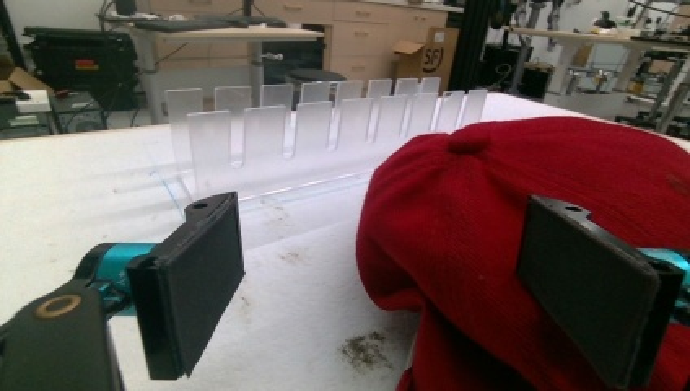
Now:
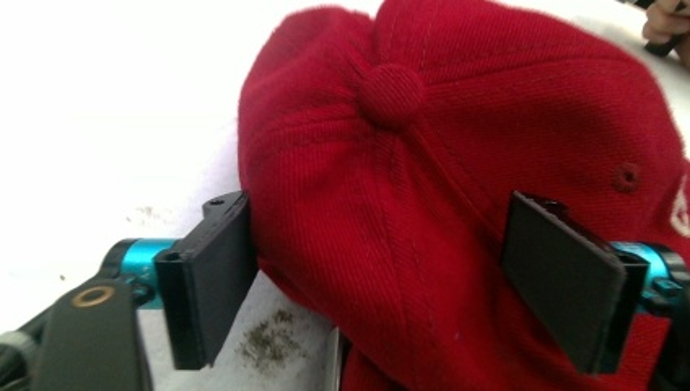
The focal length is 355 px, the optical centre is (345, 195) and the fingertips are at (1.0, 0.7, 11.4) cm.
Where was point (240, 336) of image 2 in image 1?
[342, 340]
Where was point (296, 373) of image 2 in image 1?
[381, 377]
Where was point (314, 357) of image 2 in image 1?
[397, 370]
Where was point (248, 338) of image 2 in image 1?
[348, 343]
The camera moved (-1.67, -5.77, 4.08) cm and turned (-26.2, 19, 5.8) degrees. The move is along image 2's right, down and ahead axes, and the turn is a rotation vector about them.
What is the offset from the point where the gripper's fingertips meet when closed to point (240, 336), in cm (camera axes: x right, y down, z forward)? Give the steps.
Match in image 1: (342, 340)
Lens distortion: small
Corrected for the turn = (342, 340) rotated by (26.2, -19, -5.8) degrees = (229, 178)
Parallax in y = 178 - 336 = -158 px
Pixels from centre = 178 - 195 = -17 px
Depth = (focal length · move down - pixels from centre · move ahead) / parallax = (355 · (-5.77) - (-17) · 4.08) / (-158) = (-2048.35 - (-69.36)) / (-158) = -1978.99 / (-158) = 12.5 cm
Right of the camera = (x - centre x) · depth / focal length = (240 - 345) · 12.5 / 355 = -3.7 cm
Down from the camera = (y - centre y) · depth / focal length = (336 - 195) · 12.5 / 355 = 5.0 cm
From the fingertips = (right, down, depth) - fingertips = (-3.7, 5.0, 12.5) - (1.0, 0.7, 11.4) = (-4.7, 4.3, 1.1) cm
Would the fingertips close on that exact spot? no
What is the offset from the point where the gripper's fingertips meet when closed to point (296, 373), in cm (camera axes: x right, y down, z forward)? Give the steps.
Match in image 1: (381, 377)
Lens distortion: small
Corrected for the turn = (381, 377) rotated by (26.2, -19, -5.8) degrees = (271, 203)
Parallax in y = 203 - 373 = -170 px
Pixels from centre = 203 - 195 = 8 px
Depth = (focal length · move down - pixels from centre · move ahead) / parallax = (355 · (-5.77) - 8 · 4.08) / (-170) = (-2048.35 - 32.64) / (-170) = -2080.99 / (-170) = 12.2 cm
Right of the camera = (x - centre x) · depth / focal length = (296 - 345) · 12.2 / 355 = -1.7 cm
Down from the camera = (y - centre y) · depth / focal length = (373 - 195) · 12.2 / 355 = 6.1 cm
From the fingertips = (right, down, depth) - fingertips = (-1.7, 6.1, 12.2) - (1.0, 0.7, 11.4) = (-2.7, 5.4, 0.8) cm
Would the fingertips close on that exact spot? no
